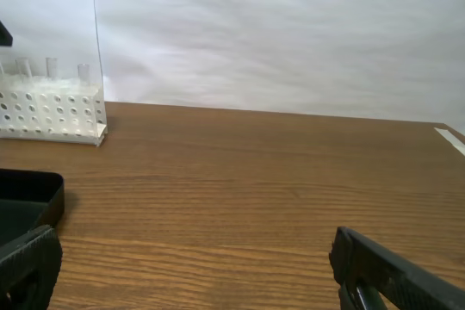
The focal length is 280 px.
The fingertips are 17.0 cm off the table.
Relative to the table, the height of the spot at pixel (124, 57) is 9.8 cm.
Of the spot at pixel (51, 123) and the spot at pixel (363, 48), the spot at pixel (363, 48) is higher.
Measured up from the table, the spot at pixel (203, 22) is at 17.2 cm.
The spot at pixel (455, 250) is 0.0 cm above the table.
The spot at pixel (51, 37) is 12.6 cm above the table.
